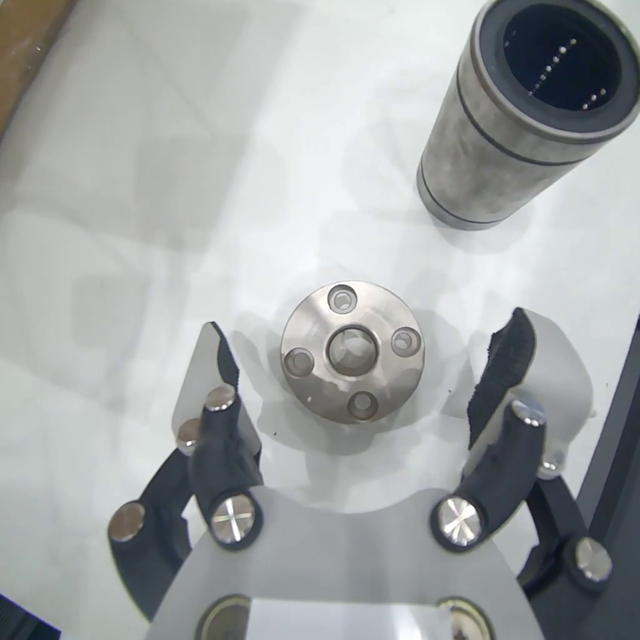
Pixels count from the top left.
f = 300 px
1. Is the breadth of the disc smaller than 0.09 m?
Yes.
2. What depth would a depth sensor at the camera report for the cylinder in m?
0.071
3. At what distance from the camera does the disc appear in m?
0.122
